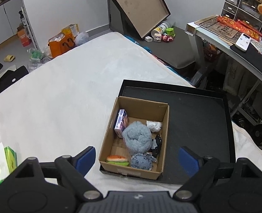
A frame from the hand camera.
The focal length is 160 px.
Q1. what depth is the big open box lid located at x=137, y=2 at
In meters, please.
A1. 0.786 m

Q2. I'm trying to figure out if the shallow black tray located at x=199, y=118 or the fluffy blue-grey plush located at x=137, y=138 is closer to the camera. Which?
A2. the fluffy blue-grey plush

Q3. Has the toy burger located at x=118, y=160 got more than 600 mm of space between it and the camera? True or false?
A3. false

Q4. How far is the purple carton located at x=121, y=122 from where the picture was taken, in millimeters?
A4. 439 mm

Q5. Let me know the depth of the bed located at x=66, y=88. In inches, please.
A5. 24.0 in

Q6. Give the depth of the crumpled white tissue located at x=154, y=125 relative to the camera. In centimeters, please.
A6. 44.4 cm

